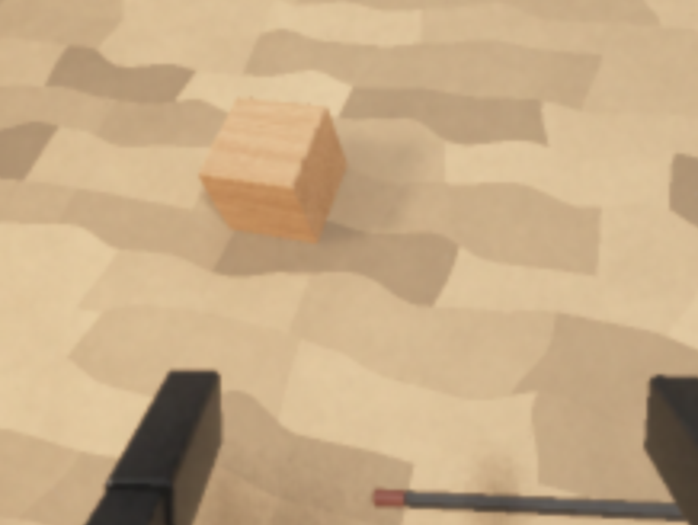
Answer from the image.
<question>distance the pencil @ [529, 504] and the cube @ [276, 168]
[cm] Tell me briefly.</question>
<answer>The 3D distance between the pencil @ [529, 504] and the cube @ [276, 168] comes to 20.0cm.</answer>
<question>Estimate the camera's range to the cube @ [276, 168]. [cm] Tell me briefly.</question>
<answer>The cube @ [276, 168] is at a depth of 41.6cm.</answer>
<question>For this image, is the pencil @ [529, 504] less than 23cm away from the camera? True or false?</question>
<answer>false</answer>
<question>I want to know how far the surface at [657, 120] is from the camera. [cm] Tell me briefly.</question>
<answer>The surface at [657, 120] has a depth from the camera of 44.9cm.</answer>
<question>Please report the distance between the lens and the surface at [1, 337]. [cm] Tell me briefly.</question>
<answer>The surface at [1, 337] is at a depth of 46.9cm.</answer>
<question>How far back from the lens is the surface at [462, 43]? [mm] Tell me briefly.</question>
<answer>The surface at [462, 43] is at a depth of 512mm.</answer>
